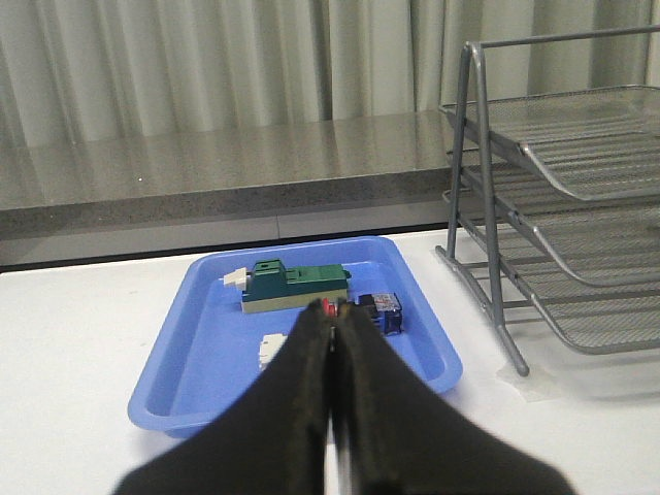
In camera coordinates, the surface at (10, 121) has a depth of 1.25 metres.
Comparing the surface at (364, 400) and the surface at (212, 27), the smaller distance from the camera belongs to the surface at (364, 400).
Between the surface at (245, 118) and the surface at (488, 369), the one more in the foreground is the surface at (488, 369).
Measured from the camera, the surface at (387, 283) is 0.60 metres away.
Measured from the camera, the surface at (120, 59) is 1.25 metres away.
